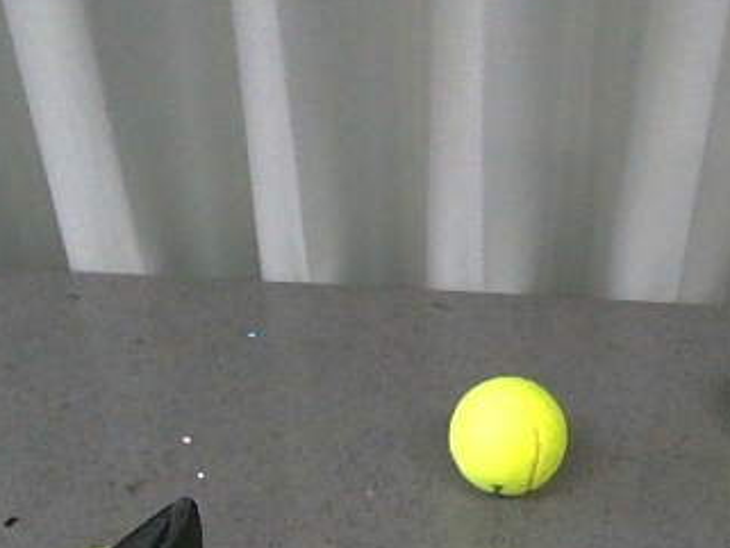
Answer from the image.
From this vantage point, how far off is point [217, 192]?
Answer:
757 millimetres.
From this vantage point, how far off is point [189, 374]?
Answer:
640 millimetres.
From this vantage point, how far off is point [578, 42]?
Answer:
653 millimetres.
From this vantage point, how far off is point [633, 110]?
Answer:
658 millimetres.
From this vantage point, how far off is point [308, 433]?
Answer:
576 millimetres.
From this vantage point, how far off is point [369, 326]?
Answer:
699 millimetres.
